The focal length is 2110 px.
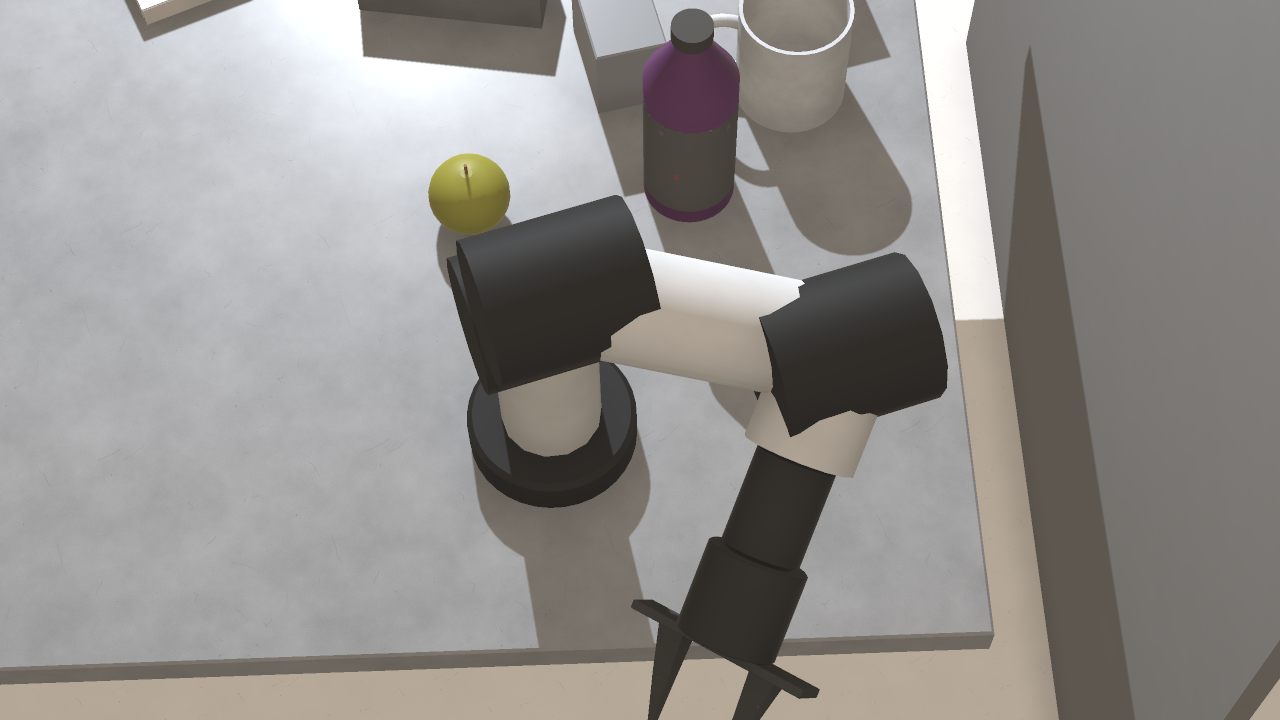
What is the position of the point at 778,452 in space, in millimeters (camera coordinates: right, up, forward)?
(82, -55, 1245)

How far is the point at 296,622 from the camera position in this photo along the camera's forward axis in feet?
4.771

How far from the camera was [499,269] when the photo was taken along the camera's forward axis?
47.54 inches

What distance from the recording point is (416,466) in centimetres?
151.1

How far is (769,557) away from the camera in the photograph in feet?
4.129

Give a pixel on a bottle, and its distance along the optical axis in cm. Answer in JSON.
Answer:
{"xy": [690, 121], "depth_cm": 149.4}

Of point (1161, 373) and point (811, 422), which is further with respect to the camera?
point (1161, 373)

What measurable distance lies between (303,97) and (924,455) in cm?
56.8

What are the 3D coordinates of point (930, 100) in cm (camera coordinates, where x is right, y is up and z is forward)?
(35.6, 31.8, 258.8)

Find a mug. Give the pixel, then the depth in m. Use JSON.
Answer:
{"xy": [789, 76], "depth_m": 1.586}

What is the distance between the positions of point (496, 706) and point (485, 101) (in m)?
0.791

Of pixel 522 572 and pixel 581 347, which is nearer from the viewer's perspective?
pixel 581 347

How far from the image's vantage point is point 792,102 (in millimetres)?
1614

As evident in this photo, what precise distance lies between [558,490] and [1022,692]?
3.012 feet

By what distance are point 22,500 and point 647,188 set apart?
0.512 m

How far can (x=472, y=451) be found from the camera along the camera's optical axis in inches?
59.15

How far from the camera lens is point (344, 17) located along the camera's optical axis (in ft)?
5.601

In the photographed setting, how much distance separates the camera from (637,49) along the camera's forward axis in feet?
5.251
